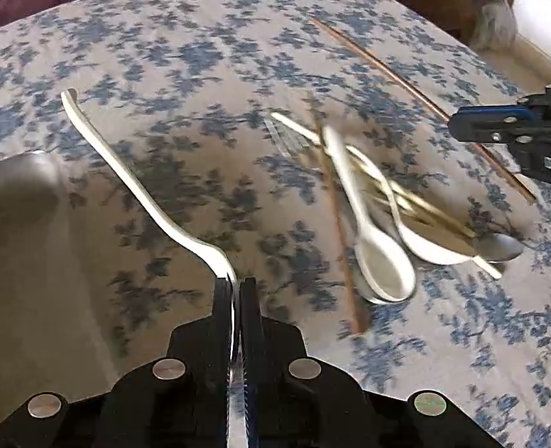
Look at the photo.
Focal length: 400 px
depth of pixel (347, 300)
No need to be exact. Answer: 26 centimeters
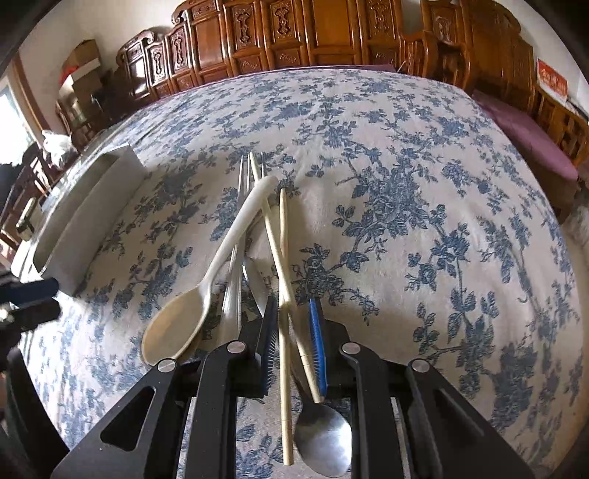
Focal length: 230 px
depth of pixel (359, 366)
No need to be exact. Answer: 7 centimeters
